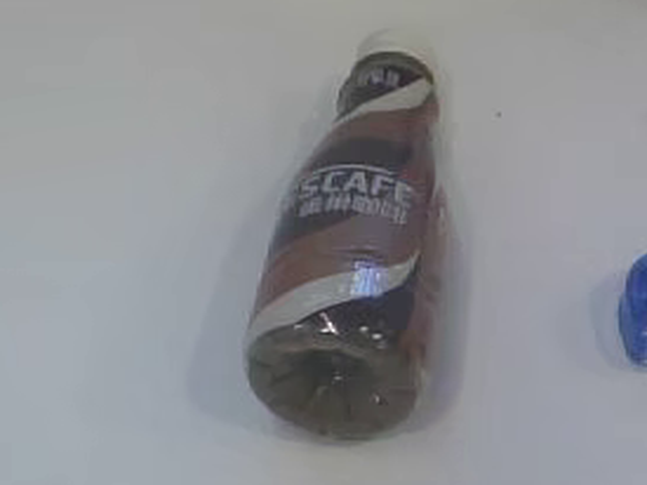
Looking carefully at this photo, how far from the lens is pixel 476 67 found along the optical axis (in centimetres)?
48.1

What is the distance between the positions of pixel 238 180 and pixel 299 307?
0.123m

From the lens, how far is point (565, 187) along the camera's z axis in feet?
1.436

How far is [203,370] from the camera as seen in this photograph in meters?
0.390

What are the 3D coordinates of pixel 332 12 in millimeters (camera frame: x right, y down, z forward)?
(4, -99, 505)

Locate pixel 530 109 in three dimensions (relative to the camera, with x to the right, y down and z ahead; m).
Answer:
(0.082, -0.052, 0.464)

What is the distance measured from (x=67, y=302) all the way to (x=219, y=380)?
0.066 meters

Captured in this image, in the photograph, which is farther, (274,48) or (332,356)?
(274,48)

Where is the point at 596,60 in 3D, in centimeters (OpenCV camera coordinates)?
(11.1, -7.4, 48.1)

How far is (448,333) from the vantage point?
39.7 cm

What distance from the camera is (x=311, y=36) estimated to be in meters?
0.497

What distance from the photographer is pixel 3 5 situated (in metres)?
0.517

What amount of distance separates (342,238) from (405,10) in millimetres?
188

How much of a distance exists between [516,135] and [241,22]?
5.20 inches

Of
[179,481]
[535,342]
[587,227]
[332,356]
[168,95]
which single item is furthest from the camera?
[168,95]

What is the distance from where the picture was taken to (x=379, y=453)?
369mm

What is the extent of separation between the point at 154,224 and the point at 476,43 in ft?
0.523

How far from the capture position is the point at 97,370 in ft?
1.283

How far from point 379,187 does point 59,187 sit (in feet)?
0.475

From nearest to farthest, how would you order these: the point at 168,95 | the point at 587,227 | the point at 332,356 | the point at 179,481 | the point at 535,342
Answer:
the point at 332,356 → the point at 179,481 → the point at 535,342 → the point at 587,227 → the point at 168,95

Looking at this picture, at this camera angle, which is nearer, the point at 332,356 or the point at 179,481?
the point at 332,356

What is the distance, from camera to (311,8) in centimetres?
50.8
